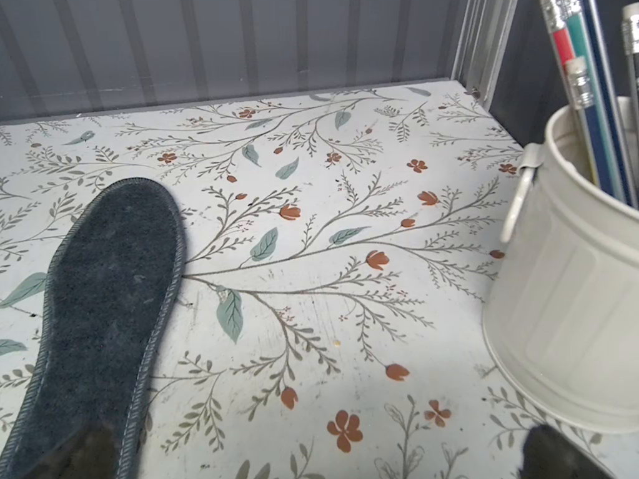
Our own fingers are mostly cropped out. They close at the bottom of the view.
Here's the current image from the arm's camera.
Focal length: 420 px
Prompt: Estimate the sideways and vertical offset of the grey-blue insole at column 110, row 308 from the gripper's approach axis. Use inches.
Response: left: 4.8 / down: 2.7

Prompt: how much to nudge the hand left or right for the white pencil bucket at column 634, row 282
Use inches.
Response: right: 4.4

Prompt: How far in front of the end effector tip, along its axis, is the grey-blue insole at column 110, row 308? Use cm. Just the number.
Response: 12.9

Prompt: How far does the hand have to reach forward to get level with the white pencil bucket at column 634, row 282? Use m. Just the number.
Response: 0.063

